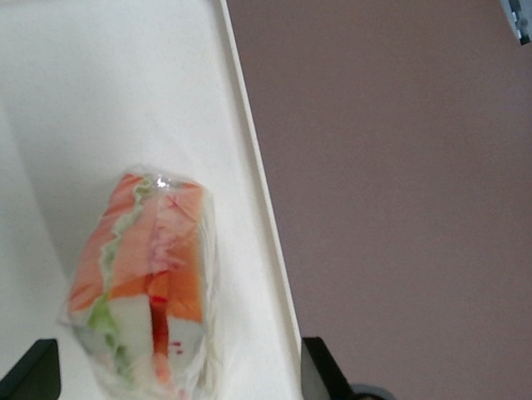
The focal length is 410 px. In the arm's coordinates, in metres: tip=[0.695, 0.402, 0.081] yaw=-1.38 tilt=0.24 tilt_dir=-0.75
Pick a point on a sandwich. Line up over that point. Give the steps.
Sandwich: at (146, 312)
Where the gripper would land: (183, 342)
Error right in the image ≈ -0.015 m
Error up in the image ≈ 0.019 m
Image right, in the arm's axes = (cos(yaw), sin(yaw)) = (cos(-1.38), sin(-1.38)) = (0.190, -0.982)
Image up, in the arm's axes = (-sin(yaw), cos(yaw)) = (0.982, 0.190)
Move = error right · image right + error up · image up = -0.015 · (0.190, -0.982) + 0.019 · (0.982, 0.190) = (0.016, 0.018) m
Target = tip + move = (0.695, 0.402) + (0.016, 0.018) = (0.711, 0.420) m
Distance to move = √(0.016² + 0.018²) = 0.024 m
Already lined up (within 0.02 m)? 0.024 ≥ 0.02, so no
